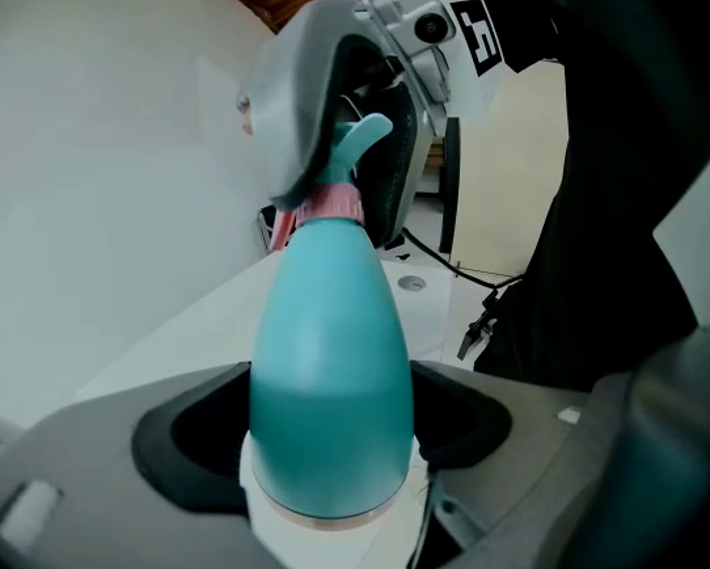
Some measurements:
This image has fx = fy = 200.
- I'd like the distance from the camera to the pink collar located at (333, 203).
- Around 3.0 in.
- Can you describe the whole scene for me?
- A teal spray bottle with a pink ring at its neck is held upright between the dark pads of a grey gripper, with another grey mechanical part around its top. Behind it are a white surface with a round grey spot, a pale wall and a black cable. Something large and black fills much of the right side.
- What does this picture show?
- It shows a close-up of a grey gripper with dark pads holding a teal bottle in front of a white surface.
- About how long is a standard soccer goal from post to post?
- About 7.3 metres (24 feet)
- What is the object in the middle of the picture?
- A teal spray bottle
